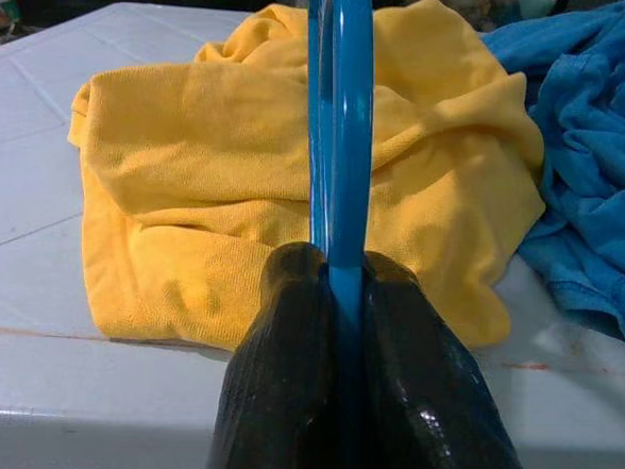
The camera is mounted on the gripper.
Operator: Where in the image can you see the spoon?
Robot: This photo doesn't show any spoon.
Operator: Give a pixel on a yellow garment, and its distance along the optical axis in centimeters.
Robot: column 202, row 187, 18.5 cm
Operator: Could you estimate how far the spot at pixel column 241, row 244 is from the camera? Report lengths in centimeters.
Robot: The camera is 16.5 cm from the spot at pixel column 241, row 244.
